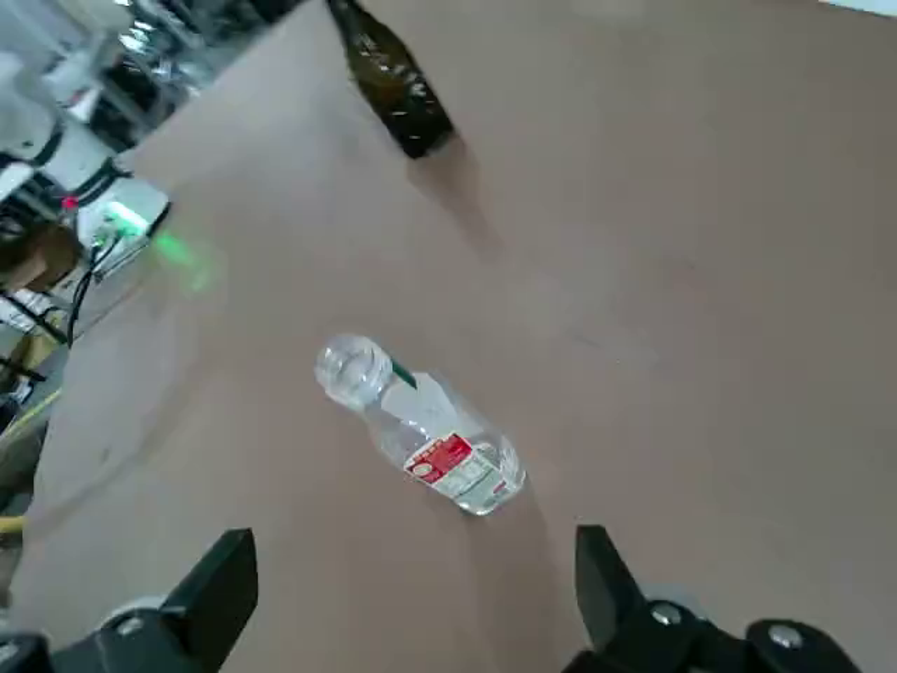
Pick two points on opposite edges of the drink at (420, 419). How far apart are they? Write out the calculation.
True span ≈ 6.6 cm
Edges: (387, 457), (448, 389)
Span in the image = √((448 − 387)² + (457 − 389)²) = 91 px
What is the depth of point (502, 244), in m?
0.601
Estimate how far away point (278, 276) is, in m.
0.807
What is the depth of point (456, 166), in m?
0.729
